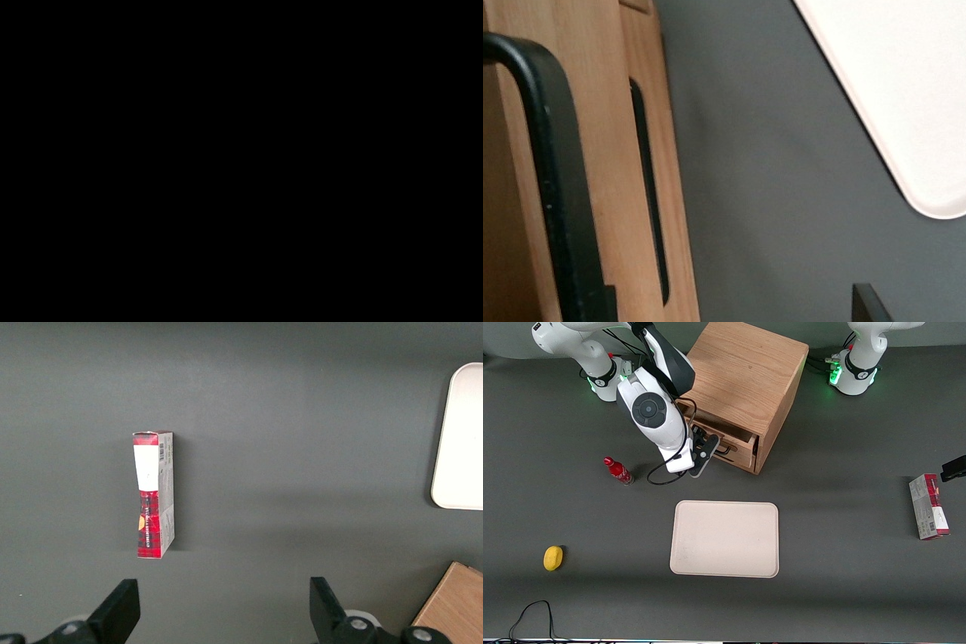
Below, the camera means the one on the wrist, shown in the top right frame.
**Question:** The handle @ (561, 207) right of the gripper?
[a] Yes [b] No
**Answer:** b

